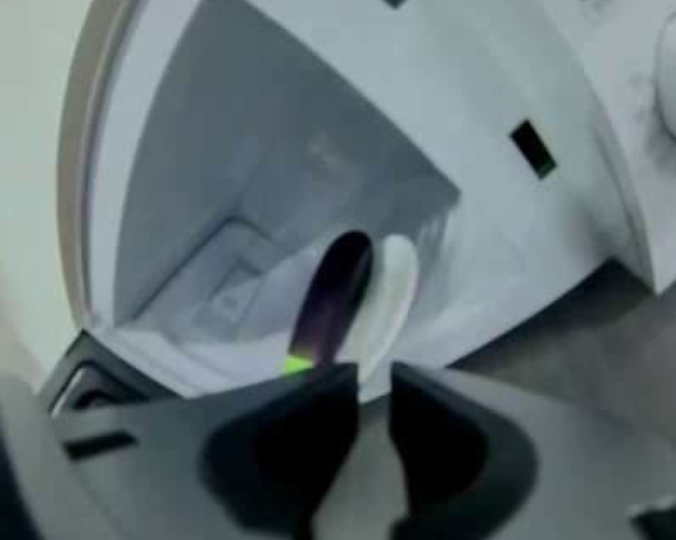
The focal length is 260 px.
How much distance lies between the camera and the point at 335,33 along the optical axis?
0.057 meters

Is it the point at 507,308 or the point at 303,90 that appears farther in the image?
the point at 303,90

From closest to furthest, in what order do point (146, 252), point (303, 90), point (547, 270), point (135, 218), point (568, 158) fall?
1. point (568, 158)
2. point (547, 270)
3. point (135, 218)
4. point (146, 252)
5. point (303, 90)

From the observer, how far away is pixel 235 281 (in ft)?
1.166

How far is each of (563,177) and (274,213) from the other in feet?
1.203

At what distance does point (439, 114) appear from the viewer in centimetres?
6.7

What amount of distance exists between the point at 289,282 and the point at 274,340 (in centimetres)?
10.4

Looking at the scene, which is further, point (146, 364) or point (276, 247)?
point (276, 247)

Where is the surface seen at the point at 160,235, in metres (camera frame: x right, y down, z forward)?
(-0.151, -0.026, 0.198)

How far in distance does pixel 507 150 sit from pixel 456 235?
95 mm

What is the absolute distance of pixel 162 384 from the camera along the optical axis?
218 millimetres

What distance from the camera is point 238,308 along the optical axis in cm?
33.4

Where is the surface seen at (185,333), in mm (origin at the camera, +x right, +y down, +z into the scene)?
(-164, 70, 260)

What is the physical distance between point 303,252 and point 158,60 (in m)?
0.362

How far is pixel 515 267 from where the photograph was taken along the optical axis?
0.105 m

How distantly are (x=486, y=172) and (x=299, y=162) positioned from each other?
0.290 meters

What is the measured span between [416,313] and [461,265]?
0.039 meters

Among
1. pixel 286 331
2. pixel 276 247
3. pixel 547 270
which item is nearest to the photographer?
pixel 547 270

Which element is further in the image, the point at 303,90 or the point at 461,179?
the point at 303,90

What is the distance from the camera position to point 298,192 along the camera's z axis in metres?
0.355

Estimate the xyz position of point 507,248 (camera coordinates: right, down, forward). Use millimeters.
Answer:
(87, -10, 115)

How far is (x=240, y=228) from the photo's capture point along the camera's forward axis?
0.382m

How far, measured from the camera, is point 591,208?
72 mm
